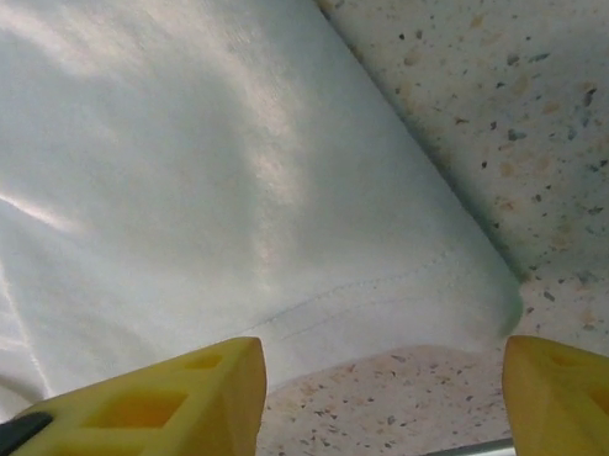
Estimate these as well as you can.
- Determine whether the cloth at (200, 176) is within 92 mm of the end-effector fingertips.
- yes
